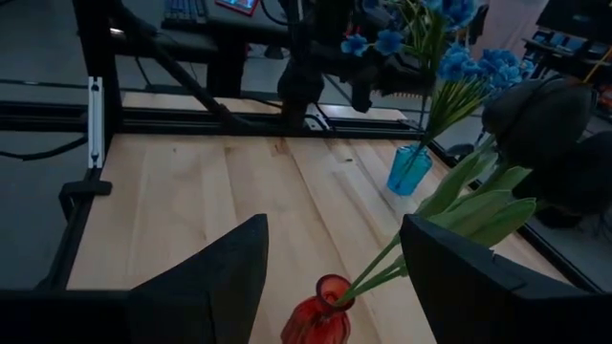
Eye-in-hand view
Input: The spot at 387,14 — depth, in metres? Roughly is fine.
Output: 0.46
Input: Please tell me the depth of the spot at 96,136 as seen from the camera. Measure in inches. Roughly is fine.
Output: 20
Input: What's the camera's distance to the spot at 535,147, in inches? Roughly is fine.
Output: 6
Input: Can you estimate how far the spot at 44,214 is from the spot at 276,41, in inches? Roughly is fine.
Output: 30
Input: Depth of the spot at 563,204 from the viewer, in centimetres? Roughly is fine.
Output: 16
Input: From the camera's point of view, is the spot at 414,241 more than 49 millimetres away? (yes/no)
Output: yes
